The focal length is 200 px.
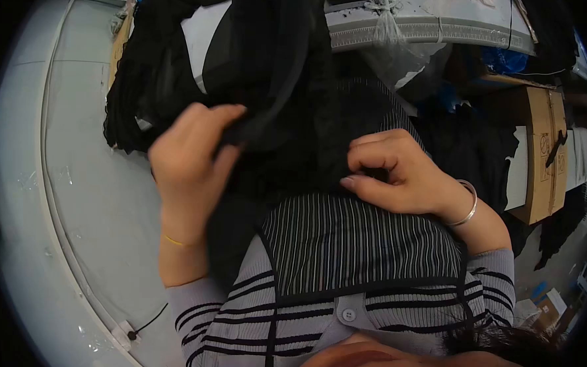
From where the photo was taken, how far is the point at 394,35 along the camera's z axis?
0.754 feet

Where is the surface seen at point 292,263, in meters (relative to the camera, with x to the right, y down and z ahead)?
(-0.002, 0.082, 0.197)

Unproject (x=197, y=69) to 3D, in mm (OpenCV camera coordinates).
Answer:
(-194, -225, 326)

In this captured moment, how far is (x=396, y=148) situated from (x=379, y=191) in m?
0.043

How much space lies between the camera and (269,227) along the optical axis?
249 mm

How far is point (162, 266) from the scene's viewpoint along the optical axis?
0.255 meters

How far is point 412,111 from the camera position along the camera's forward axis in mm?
686

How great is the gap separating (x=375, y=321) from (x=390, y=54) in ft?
1.276

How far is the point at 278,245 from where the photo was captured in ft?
0.731

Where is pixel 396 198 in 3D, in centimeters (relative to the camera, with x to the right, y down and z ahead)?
(9.6, 1.5, 17.3)

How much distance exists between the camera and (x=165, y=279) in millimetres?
265

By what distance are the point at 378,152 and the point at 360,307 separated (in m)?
0.143

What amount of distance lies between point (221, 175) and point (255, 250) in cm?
11.5

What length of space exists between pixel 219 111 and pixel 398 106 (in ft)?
1.325

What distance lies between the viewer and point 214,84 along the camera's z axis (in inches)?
13.30

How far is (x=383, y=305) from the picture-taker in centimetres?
14.5

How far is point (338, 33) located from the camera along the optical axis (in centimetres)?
25.3
